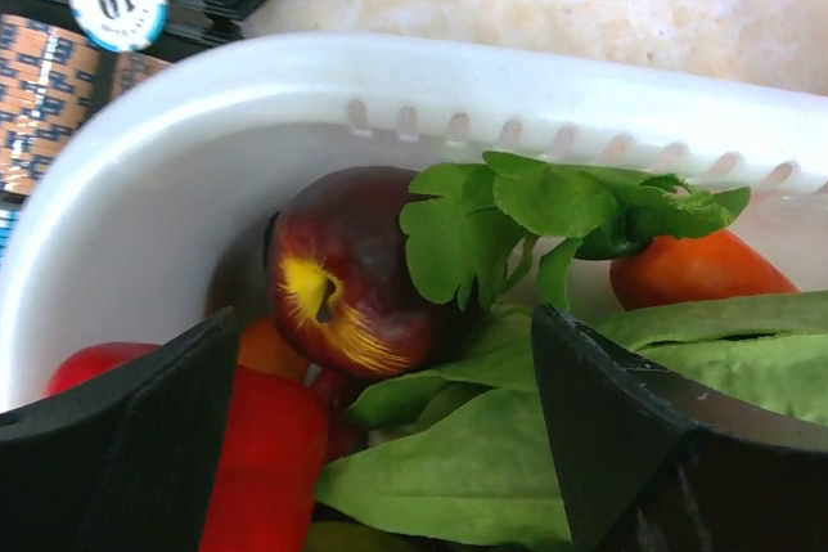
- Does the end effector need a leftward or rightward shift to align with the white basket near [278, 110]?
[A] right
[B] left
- B
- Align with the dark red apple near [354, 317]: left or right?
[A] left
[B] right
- A
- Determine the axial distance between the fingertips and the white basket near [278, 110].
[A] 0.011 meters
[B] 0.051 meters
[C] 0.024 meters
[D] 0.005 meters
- C
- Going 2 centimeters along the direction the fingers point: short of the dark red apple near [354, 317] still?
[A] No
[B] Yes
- A
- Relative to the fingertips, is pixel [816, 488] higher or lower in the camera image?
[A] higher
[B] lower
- B
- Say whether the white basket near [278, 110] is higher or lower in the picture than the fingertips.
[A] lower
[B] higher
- B
